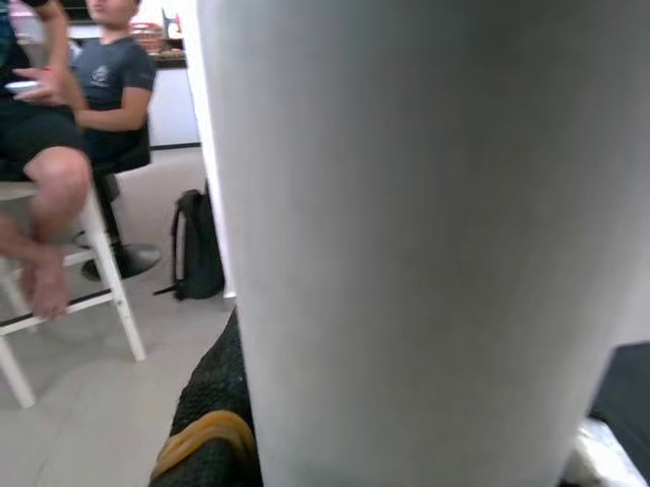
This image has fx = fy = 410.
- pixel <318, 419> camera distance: 6.3 cm.
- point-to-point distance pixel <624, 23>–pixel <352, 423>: 6.1 cm.
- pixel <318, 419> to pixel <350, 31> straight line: 5.4 cm.
